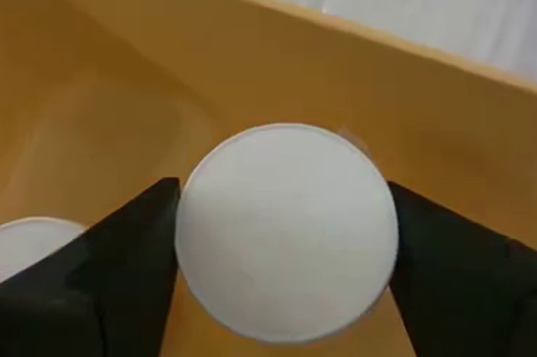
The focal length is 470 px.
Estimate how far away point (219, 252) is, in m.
0.096
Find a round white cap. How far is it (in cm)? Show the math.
Location: (285, 232)
Endpoints: (287, 123), (287, 343)
Size in the image = 343 - 123 = 220 px
Actual size ~ 4.4 cm
Depth = focal length * actual size / size in the image = 470 * 4.4 / 220 = 9.4 cm
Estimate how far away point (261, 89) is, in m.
0.145
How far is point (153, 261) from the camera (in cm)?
8.0
